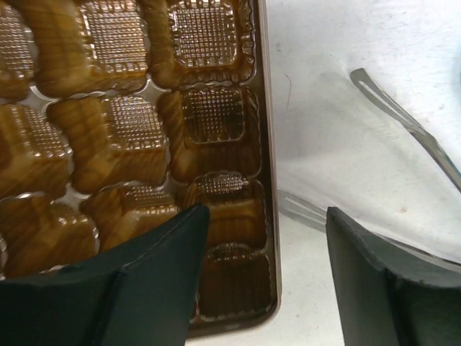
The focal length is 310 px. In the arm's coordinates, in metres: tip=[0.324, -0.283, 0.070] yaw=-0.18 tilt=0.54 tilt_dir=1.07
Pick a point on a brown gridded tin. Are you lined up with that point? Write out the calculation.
Brown gridded tin: at (105, 149)
Spot straight below the gripper: (264, 209)
Offset right in the image ≈ -0.083 m
Offset up in the image ≈ 0.020 m
Image right, in the arm's axes = (cos(yaw), sin(yaw)) = (cos(-0.18), sin(-0.18)) = (0.984, -0.179)
Image up, in the arm's axes = (-sin(yaw), cos(yaw)) = (0.179, 0.984)
Move = offset right * image right + offset up * image up = -0.083 * (0.984, -0.179) + 0.020 * (0.179, 0.984) = (-0.078, 0.035) m
New position = tip + move = (0.324, -0.283) + (-0.078, 0.035) = (0.246, -0.248) m
Distance to move = sqrt((-0.078)^2 + 0.035^2) = 0.085 m
Lined up (within 0.02 m)? 0.085 >= 0.02, so no
